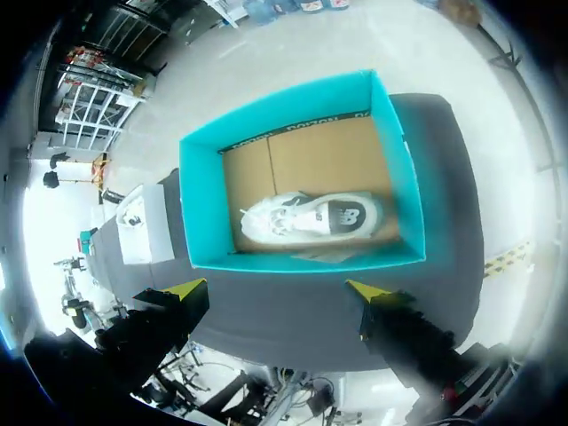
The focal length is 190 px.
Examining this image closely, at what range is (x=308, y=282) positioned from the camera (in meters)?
0.41

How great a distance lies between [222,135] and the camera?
15.06 inches

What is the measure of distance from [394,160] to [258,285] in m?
0.42

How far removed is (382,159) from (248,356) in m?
0.69

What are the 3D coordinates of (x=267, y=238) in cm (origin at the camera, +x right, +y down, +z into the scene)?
(-2.0, 4.7, 36.3)

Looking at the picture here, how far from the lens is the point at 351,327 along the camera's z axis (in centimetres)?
36.4

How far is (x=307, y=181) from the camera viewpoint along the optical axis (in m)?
0.40

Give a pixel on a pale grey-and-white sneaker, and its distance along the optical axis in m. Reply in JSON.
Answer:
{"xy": [311, 217], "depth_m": 0.307}

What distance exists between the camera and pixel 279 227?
337mm

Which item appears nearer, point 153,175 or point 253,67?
point 253,67

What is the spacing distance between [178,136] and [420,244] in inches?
86.02

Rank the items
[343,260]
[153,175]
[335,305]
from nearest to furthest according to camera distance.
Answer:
[343,260] < [335,305] < [153,175]

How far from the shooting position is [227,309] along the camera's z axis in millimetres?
515

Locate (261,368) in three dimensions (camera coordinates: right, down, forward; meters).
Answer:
(-0.122, 1.134, 1.029)

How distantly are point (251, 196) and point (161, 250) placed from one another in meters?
0.40

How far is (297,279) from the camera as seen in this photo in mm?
417

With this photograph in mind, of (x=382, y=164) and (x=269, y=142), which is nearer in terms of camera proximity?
(x=382, y=164)

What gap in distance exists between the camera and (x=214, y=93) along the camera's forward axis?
150.5cm
